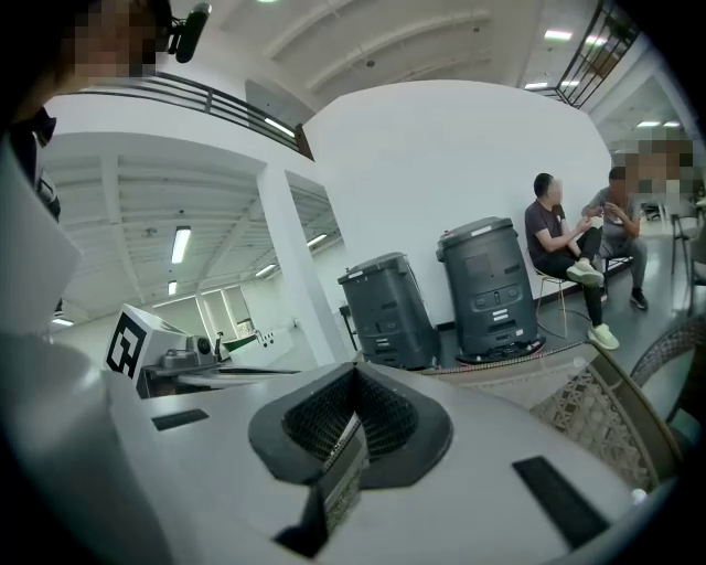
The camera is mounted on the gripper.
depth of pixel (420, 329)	49.5 inches
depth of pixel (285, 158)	64.1 inches
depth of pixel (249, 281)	211.5 inches
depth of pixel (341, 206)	86.2 inches
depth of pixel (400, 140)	65.1 inches
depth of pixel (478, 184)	55.5 inches
